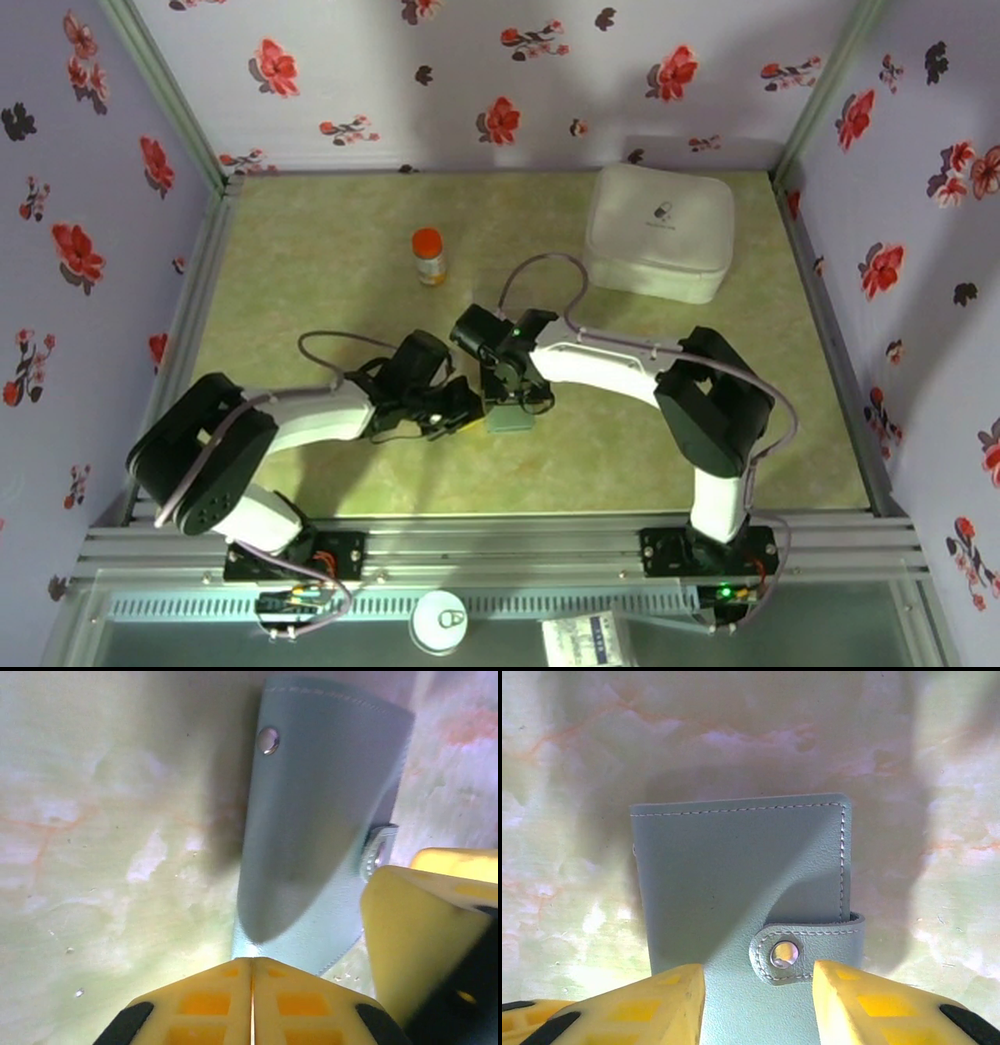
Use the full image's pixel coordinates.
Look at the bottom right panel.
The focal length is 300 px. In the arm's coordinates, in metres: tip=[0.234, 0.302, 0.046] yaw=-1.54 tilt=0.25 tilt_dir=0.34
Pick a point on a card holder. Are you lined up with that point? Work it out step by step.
Card holder: pixel (735, 873)
Where the gripper would land: (760, 958)
Error right in the image ≈ -0.007 m
Error up in the image ≈ 0.029 m
Image right, in the arm's axes = (cos(yaw), sin(yaw)) = (cos(-1.54), sin(-1.54)) = (0.031, -1.000)
Image up, in the arm's axes = (-sin(yaw), cos(yaw)) = (1.000, 0.031)
Move = error right × image right + error up × image up = -0.007 × (0.031, -1.000) + 0.029 × (1.000, 0.031) = (0.029, 0.008) m
Goal = tip + move = (0.234, 0.302) + (0.029, 0.008) = (0.263, 0.310) m
Length of the move = √(0.029² + 0.008²) = 0.030 m
Lined up (within 0.02 m)? 0.030 ≥ 0.02, so no
